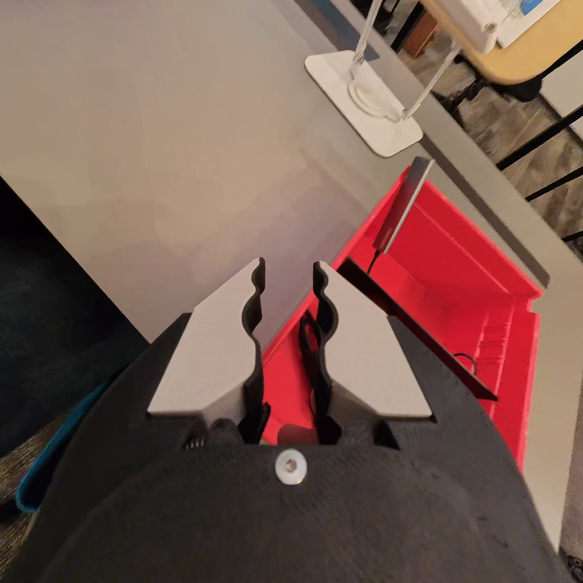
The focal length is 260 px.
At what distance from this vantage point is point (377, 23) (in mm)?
1946

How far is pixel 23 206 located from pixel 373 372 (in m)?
0.441

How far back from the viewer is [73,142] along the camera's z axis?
25.9 cm

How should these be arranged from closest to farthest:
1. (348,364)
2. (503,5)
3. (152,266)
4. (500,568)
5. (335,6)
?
(500,568) < (348,364) < (152,266) < (503,5) < (335,6)

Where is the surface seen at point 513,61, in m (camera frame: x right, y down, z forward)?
(0.272, -0.281, 0.316)

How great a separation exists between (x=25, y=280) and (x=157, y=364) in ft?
0.941

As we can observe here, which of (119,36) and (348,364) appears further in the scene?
(119,36)

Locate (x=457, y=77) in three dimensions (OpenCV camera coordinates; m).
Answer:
(1.607, -2.056, 2.482)

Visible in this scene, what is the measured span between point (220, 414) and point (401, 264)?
356 millimetres

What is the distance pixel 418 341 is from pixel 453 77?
3.441 metres

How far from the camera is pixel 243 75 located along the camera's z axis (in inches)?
15.04

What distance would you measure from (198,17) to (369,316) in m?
0.541

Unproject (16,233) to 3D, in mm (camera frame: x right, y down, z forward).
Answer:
(-297, -63, 280)

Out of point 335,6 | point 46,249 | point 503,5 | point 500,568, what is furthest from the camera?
point 335,6

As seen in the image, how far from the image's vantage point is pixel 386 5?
2.432 meters

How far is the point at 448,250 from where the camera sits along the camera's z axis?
1.052 feet

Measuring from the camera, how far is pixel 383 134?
46.1 cm

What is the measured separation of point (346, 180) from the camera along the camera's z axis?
15.44 inches

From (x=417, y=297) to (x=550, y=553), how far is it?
1.146 ft

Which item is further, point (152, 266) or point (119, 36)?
point (119, 36)

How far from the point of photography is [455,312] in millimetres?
368

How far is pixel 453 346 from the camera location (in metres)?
0.332
